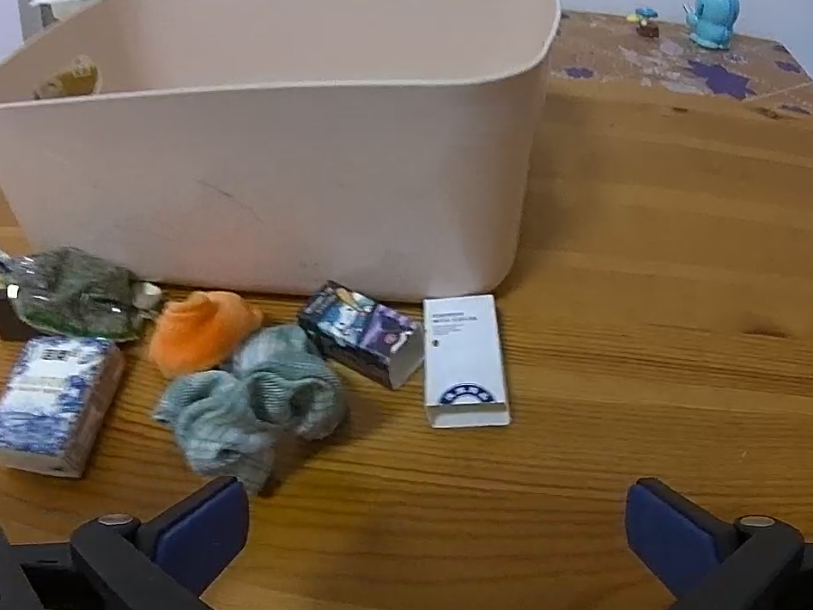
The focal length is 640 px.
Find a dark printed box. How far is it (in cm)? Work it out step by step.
Pixel: (359, 330)
Edge pixels: (305, 305), (421, 363)
Size in pixels = √((421 − 305)² + (363 − 305)²) = 130 px
True size ≈ 5.5 cm
Distance from the camera = focal length × true size ÷ size in pixels = 640 × 5.5 ÷ 130 = 27.1 cm
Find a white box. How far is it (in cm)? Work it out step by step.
Pixel: (465, 360)
Edge pixels: (424, 366), (503, 359)
Size in pixels = √((503 − 424)² + (366 − 359)²) = 79 px
True size ≈ 3.2 cm
Distance from the camera = focal length × true size ÷ size in pixels = 640 × 3.2 ÷ 79 = 25.9 cm
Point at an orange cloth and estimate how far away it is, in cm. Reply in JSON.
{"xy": [201, 326], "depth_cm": 23.7}
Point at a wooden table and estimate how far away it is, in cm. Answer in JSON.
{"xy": [707, 335], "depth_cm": 28.8}
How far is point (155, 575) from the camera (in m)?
0.074
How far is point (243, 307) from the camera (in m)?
0.255
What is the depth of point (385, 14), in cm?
37.2
